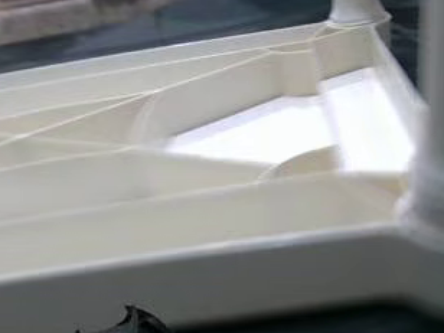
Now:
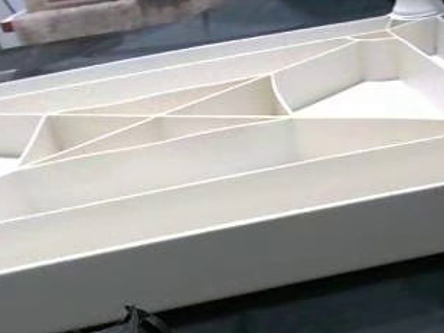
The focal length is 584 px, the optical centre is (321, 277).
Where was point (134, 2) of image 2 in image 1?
[89, 0]
